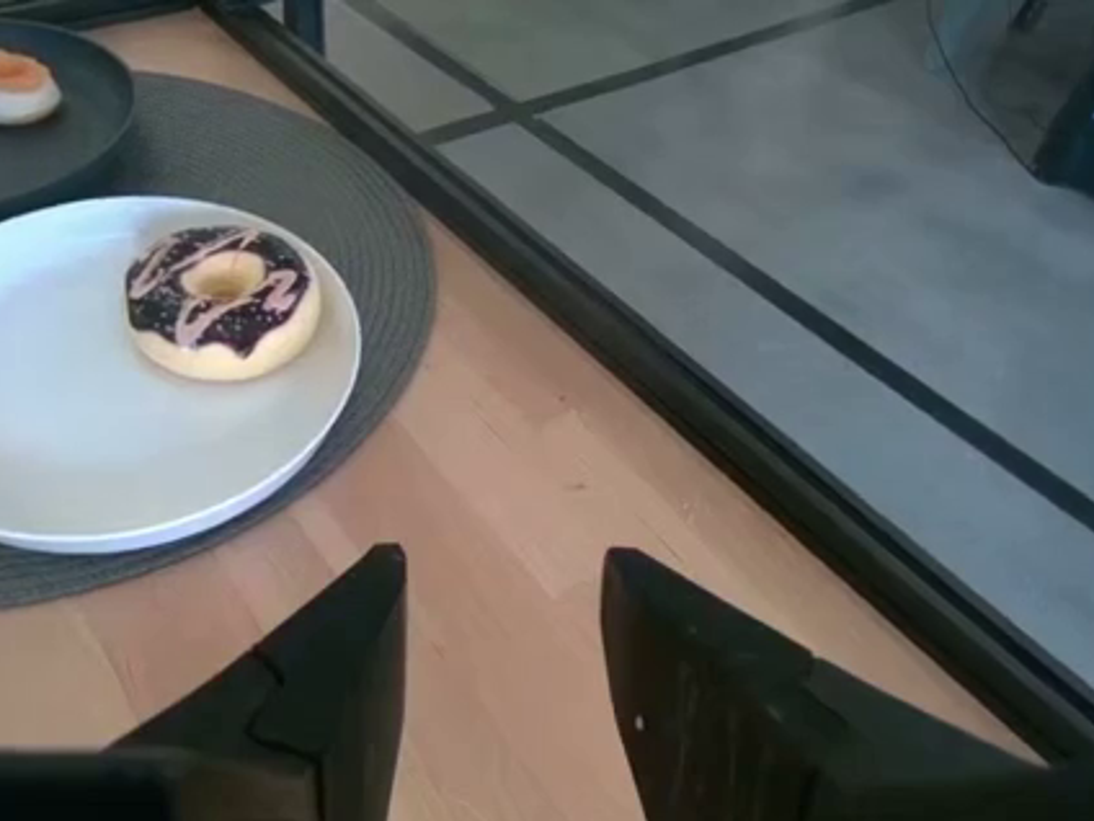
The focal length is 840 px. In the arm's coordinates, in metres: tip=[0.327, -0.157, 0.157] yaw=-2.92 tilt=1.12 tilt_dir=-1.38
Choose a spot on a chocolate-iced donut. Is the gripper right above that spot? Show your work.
Chocolate-iced donut: at (223, 295)
Going straight down, the gripper lands: below the image
Error right in the image ≈ -0.092 m
Error up in the image ≈ 0.232 m
Image right, in the arm's axes = (cos(yaw), sin(yaw)) = (cos(-2.92), sin(-2.92)) = (-0.976, -0.220)
Image up, in the arm's axes = (-sin(yaw), cos(yaw)) = (0.220, -0.976)
Move = error right × image right + error up × image up = -0.092 × (-0.976, -0.220) + 0.232 × (0.220, -0.976) = (0.141, -0.206) m
New position = tip + move = (0.327, -0.157) + (0.141, -0.206) = (0.468, -0.363) m
Length of the move = √(0.141² + (-0.206)²) = 0.250 m
Lined up (within 0.02 m)? 0.250 ≥ 0.02, so no
